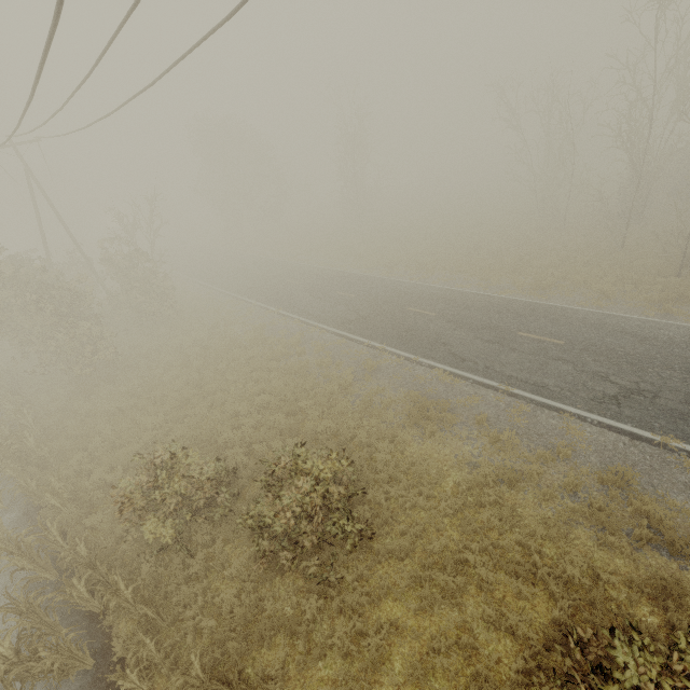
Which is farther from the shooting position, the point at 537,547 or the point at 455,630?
the point at 537,547

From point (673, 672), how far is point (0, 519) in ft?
53.7

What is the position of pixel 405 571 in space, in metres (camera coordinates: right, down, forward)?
(1.35, 5.02, 7.64)

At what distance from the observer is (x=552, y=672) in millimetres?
6105

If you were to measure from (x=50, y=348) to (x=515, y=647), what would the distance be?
20924 millimetres

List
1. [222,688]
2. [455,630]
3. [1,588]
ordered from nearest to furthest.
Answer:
[222,688] < [455,630] < [1,588]

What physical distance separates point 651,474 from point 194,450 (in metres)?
13.7

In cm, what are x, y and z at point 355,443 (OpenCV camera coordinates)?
(34, 331, 1159)

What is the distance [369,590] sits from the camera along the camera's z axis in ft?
24.8

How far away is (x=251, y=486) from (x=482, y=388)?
858cm

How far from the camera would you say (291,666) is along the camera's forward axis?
678 centimetres

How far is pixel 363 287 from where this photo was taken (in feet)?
74.7

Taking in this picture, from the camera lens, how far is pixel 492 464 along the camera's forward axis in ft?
32.1

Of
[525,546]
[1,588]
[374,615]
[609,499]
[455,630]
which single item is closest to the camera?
[455,630]

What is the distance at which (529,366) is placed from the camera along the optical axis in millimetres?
12875

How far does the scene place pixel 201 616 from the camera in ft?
24.9

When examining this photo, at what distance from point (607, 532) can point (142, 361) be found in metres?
20.6

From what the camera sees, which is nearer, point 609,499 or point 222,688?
point 222,688

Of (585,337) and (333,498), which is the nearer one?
(333,498)
